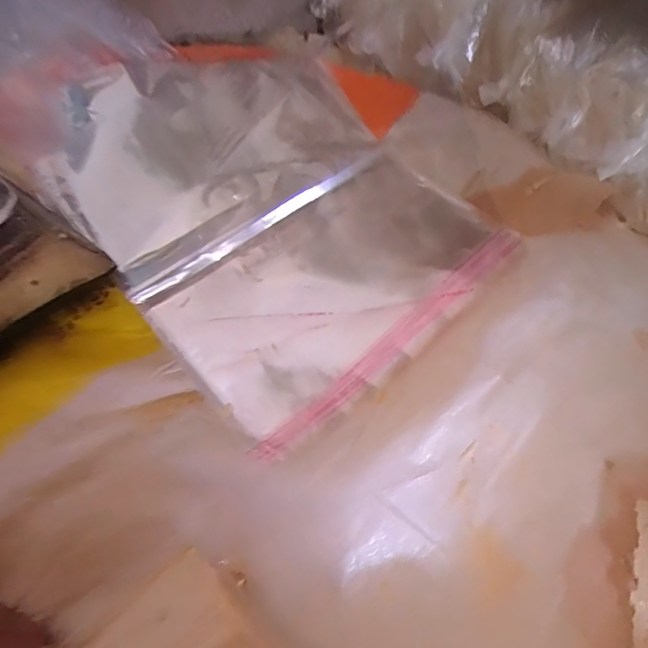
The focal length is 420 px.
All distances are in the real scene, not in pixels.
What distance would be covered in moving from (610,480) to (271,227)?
1.077 ft

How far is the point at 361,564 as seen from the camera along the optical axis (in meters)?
0.27

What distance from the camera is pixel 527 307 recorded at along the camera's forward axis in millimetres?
331

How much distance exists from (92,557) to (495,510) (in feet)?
0.89

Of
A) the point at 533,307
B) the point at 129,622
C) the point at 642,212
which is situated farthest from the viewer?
the point at 642,212

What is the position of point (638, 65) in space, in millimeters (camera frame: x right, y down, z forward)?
(262, -215, 347)

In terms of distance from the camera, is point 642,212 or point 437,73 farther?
point 437,73

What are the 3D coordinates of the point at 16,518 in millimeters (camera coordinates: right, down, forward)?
(-204, 130, 285)

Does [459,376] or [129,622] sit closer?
[129,622]

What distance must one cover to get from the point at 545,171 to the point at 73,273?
0.42m

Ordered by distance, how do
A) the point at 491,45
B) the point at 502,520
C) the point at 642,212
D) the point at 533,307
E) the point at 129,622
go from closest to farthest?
the point at 129,622 → the point at 502,520 → the point at 533,307 → the point at 642,212 → the point at 491,45

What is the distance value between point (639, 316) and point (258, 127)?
39.4 cm

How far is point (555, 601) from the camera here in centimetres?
25.1

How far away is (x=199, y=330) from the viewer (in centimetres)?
32.4

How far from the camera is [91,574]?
0.28 m

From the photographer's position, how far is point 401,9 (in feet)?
1.60

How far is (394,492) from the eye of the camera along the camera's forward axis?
28.1cm

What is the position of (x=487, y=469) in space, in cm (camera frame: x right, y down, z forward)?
(11.5, 10.3, 29.0)

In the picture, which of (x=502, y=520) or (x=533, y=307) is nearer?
(x=502, y=520)

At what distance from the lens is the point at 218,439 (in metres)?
0.30

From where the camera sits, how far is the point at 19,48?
44.0 cm

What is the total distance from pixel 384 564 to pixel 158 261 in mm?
296

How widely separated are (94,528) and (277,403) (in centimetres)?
14.5
